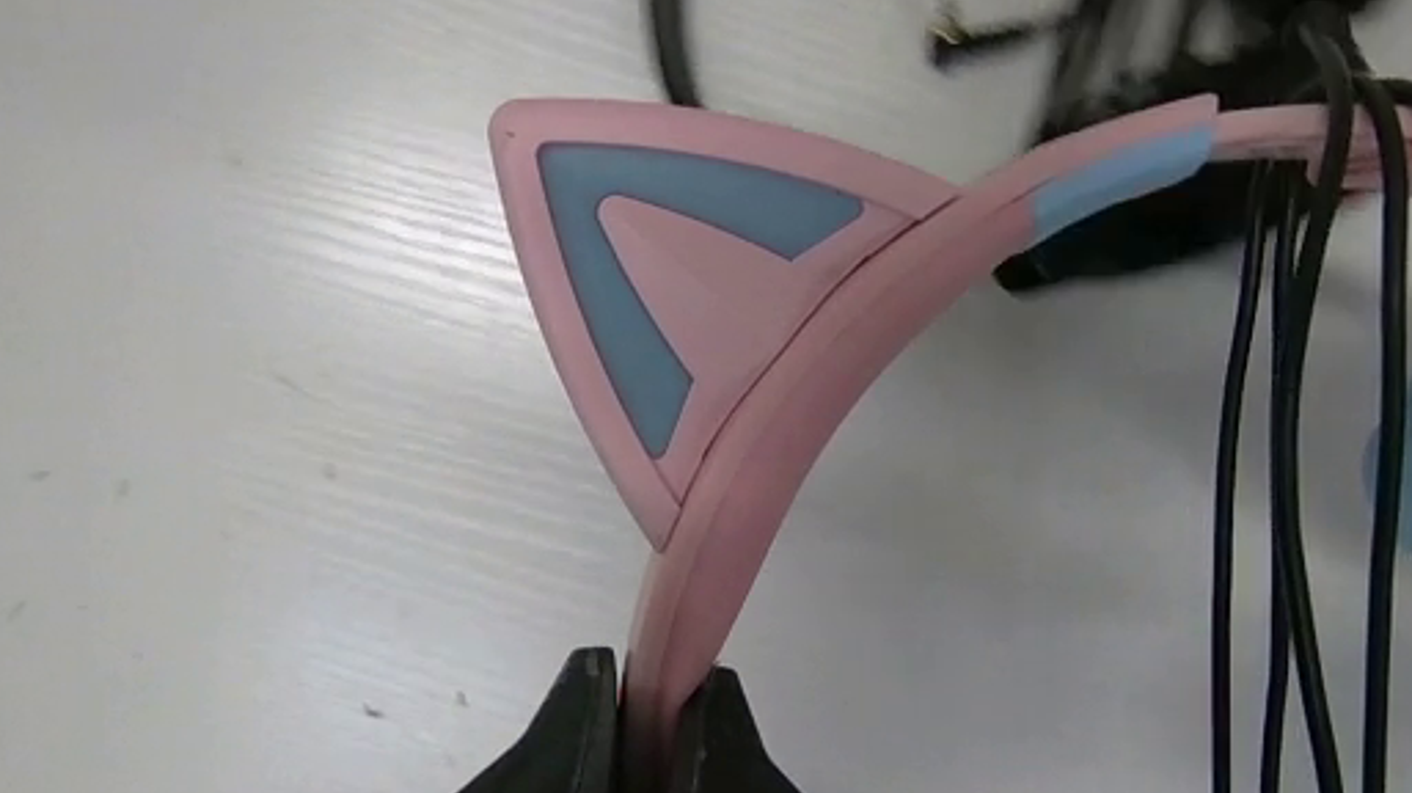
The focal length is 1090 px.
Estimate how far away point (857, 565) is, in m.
0.291
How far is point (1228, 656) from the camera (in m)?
0.291
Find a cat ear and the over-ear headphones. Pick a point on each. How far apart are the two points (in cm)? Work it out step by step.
Cat ear: at (683, 235), depth: about 12.1 cm
Over-ear headphones: at (733, 273), depth: about 12.1 cm
Gap across the image: about 0.7 cm
Depth gap = 12.1 - 12.1 = 0.0 cm
Straight-line distance = sqrt(gap across the image^2 + depth gap^2) = sqrt(0.7^2 + 0.0^2) = 0.7 cm
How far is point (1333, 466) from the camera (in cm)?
28.2
